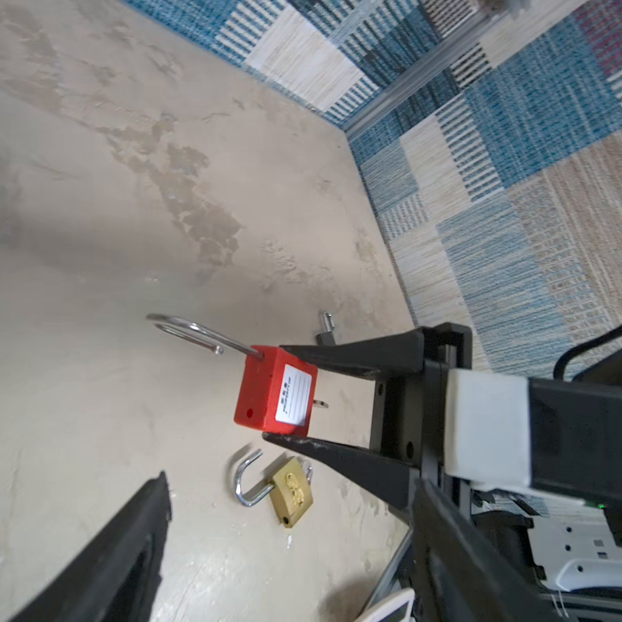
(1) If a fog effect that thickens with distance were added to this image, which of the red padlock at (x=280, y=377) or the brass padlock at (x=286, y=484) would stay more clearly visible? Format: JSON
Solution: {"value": "the red padlock"}
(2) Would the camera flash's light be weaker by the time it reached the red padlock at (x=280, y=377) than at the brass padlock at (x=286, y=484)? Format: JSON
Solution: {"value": "no"}
